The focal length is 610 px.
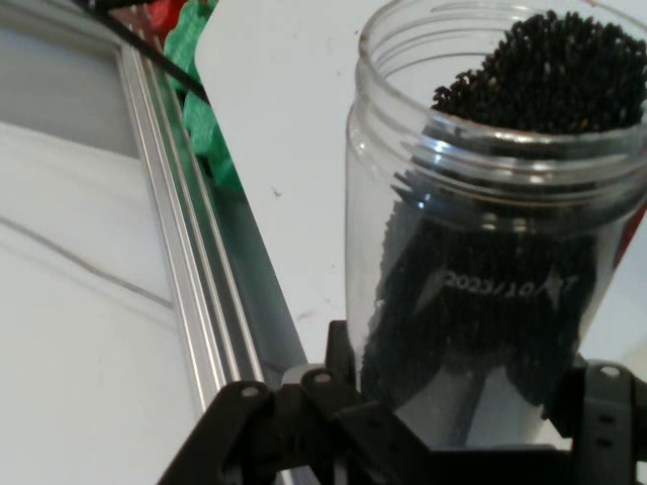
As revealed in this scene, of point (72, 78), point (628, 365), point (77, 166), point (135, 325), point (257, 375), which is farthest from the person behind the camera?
point (72, 78)

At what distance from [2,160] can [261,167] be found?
34.0cm

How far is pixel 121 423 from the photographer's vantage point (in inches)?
24.05

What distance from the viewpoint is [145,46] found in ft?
2.388

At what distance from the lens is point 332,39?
1.799 feet

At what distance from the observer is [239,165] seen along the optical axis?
0.639 meters

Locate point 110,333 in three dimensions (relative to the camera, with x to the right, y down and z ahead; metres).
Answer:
(-0.233, 0.100, 0.672)

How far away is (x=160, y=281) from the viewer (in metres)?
0.753

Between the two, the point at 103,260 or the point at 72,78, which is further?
the point at 72,78

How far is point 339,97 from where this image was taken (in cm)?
52.8

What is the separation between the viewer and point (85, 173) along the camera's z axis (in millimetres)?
810

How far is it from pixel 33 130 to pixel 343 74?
1.552 ft

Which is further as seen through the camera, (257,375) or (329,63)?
(257,375)

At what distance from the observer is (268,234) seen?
57.6 cm

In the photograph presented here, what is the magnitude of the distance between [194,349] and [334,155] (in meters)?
0.282

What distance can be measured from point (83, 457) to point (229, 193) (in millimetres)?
477

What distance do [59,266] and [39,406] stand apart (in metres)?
0.173

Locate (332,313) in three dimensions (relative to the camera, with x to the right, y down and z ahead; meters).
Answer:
(0.006, 0.058, 0.489)

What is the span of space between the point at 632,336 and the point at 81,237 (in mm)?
612

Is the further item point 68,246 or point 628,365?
point 68,246

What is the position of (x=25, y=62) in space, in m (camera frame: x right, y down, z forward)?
(-0.421, -0.255, 0.872)

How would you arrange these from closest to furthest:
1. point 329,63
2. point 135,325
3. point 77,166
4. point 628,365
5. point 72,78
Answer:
point 628,365 → point 329,63 → point 135,325 → point 77,166 → point 72,78

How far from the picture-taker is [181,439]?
635mm
